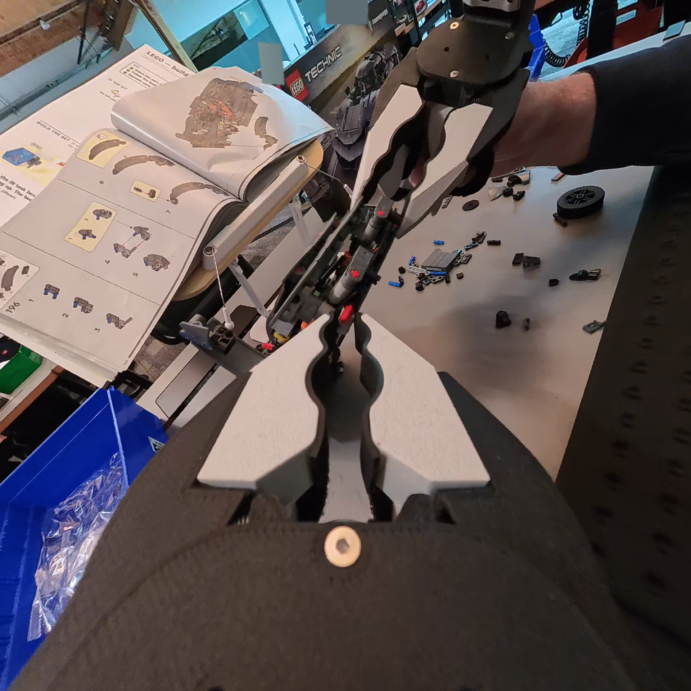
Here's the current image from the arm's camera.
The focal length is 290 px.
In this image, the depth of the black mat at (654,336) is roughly 8.4 in.
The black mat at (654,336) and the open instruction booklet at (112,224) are 20.6 in apart.
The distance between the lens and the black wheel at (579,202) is 13.2 in.
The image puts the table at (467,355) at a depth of 11.8 in.
